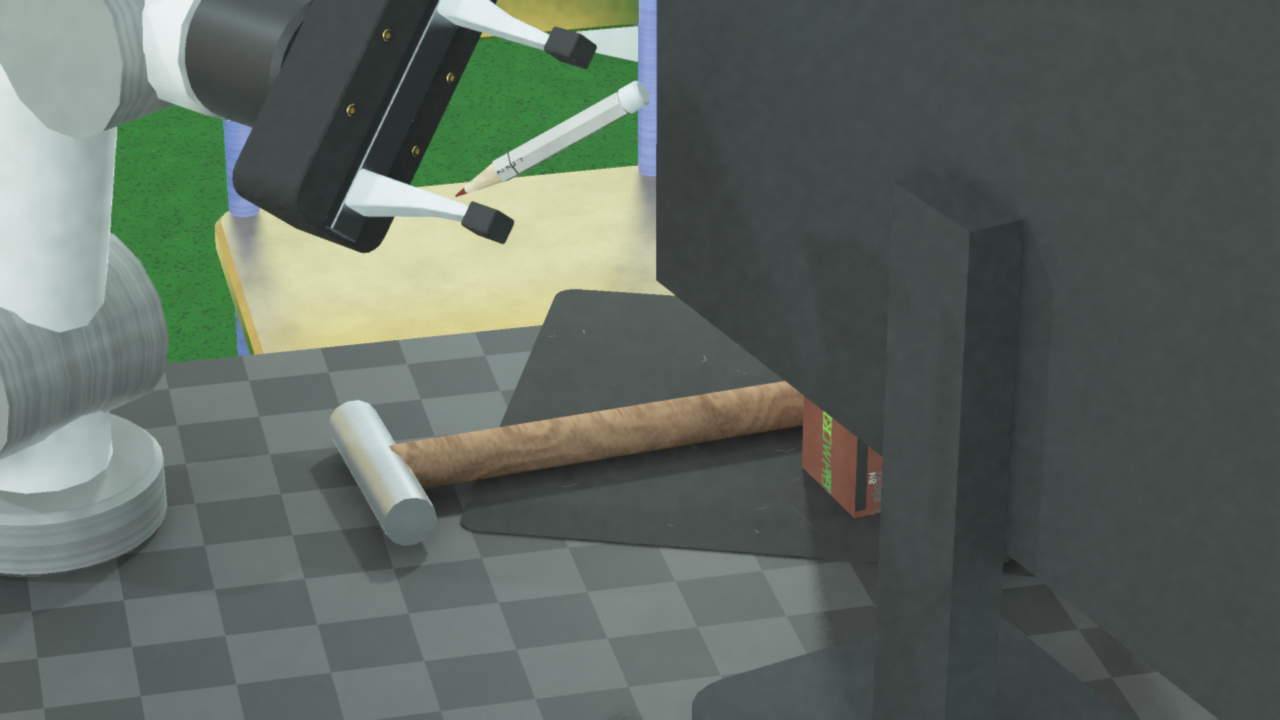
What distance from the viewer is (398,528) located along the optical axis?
1560mm

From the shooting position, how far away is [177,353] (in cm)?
363.2

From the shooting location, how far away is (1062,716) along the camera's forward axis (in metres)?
1.41

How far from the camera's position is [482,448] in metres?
1.61

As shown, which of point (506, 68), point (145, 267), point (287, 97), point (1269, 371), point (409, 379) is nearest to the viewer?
point (1269, 371)

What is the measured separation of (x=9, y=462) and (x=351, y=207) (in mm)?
329

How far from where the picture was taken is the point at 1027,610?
1.51m

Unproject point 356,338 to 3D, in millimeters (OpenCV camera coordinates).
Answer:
(-235, -18, 2626)

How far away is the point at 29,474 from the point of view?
60.61 inches

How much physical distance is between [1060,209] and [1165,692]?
12.76 inches

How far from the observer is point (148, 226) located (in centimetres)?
395.0

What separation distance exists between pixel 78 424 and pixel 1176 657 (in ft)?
1.92

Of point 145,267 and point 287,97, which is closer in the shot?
point 287,97

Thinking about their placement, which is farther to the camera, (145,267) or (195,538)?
(145,267)

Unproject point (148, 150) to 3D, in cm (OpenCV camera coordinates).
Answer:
(-64.6, -27.5, 416.7)

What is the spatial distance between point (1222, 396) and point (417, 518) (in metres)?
0.53

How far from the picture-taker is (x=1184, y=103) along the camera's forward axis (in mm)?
1130
